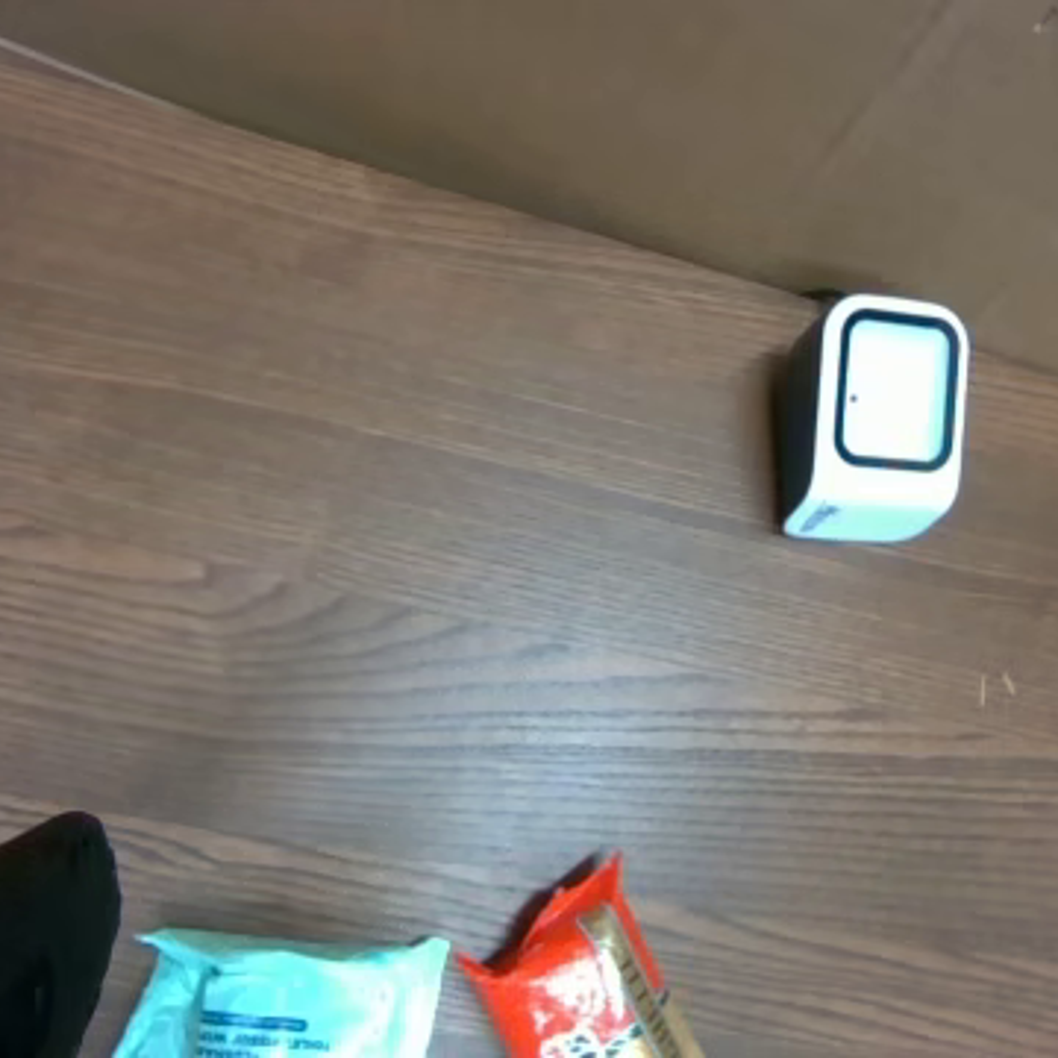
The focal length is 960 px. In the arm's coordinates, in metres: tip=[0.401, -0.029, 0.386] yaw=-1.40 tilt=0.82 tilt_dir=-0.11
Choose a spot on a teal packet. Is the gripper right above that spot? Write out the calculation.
Teal packet: at (251, 997)
Spot straight below the gripper: (370, 851)
Offset right in the picture ≈ -0.046 m
Offset up in the picture ≈ -0.060 m
Picture right, in the arm's axes = (cos(yaw), sin(yaw)) = (cos(-1.40), sin(-1.40)) = (0.170, -0.985)
Picture up, in the arm's axes = (-sin(yaw), cos(yaw)) = (0.985, 0.170)
Move = offset right × picture right + offset up × picture up = -0.046 × (0.170, -0.985) + (-0.060) × (0.985, 0.170) = (-0.067, 0.035) m
Target = tip + move = (0.401, -0.029) + (-0.067, 0.035) = (0.334, 0.006) m
Length of the move = √((-0.067)² + 0.035²) = 0.076 m
Lined up (within 0.02 m)? 0.076 ≥ 0.02, so no
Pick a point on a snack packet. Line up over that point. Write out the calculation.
Snack packet: at (577, 997)
Spot straight below the gripper: (370, 851)
Offset right in the picture ≈ 0.102 m
Offset up in the picture ≈ -0.066 m
Picture right, in the arm's axes = (cos(yaw), sin(yaw)) = (cos(-1.40), sin(-1.40)) = (0.170, -0.985)
Picture up, in the arm's axes = (-sin(yaw), cos(yaw)) = (0.985, 0.170)
Move = offset right × picture right + offset up × picture up = 0.102 × (0.170, -0.985) + (-0.066) × (0.985, 0.170) = (-0.048, -0.112) m
Target = tip + move = (0.401, -0.029) + (-0.048, -0.112) = (0.353, -0.141) m
Length of the move = √((-0.048)² + (-0.112)²) = 0.122 m
Already lined up (within 0.02 m)? 0.122 ≥ 0.02, so no
